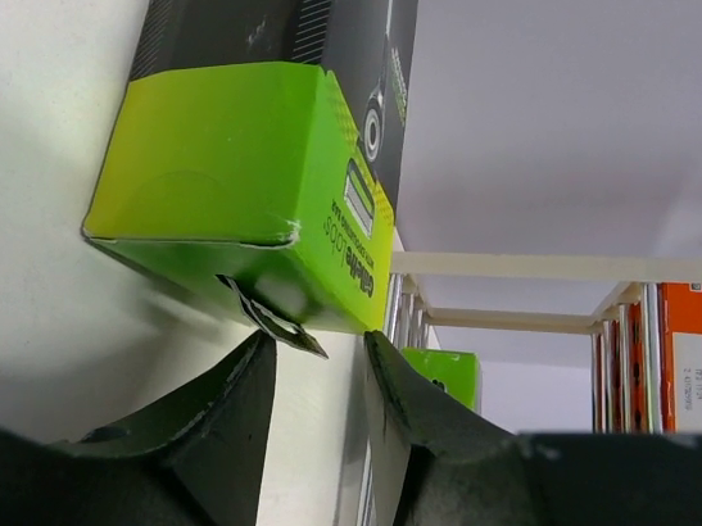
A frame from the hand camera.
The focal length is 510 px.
I'd like the distance from the camera to the spot at [4, 271]. Answer in centimeters. Tell me briefly. The depth is 9.9 cm.
please estimate depth for the spot at [5, 382]
Answer in centimeters. Tell me briefly. It's about 10.0 cm away.
Does the spot at [167, 28] appear deeper in the image than the spot at [336, 476]? Return a boolean. false
Let me know the depth of the spot at [265, 26]. Answer in centimeters. Tell me briefly. It's about 12.4 cm away.
